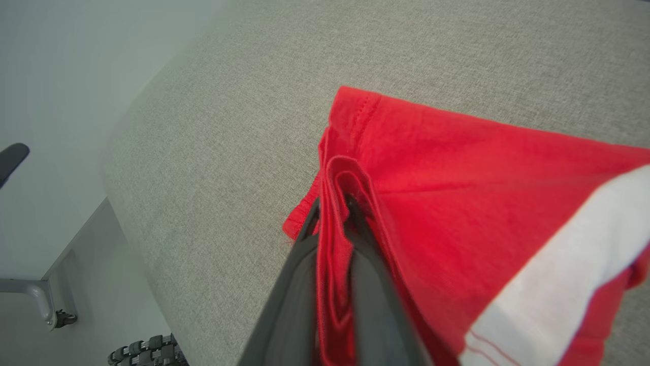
How far is the garment near (457,163) to point (478,135), in cm? Tell me briefly.
Around 2.1 cm.
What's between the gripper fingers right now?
A fold of red fabric
Please report the distance between the lens and point (393,171). Answer in cm. Tell me briefly.
Depth: 16.1 cm.
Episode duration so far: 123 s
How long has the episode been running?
The episode has been running for 123 s.
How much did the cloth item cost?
Can't tell from the photo
How far away does the garment near (457,163) sit from the point where this was shot, in cm? Tell me briefly.
Around 16.0 cm.
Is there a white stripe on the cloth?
Yes, a wide one
Could you estimate how far point (447,167) is from the camera, in cm? Tell me briefly.
Estimated at 16.0 cm.
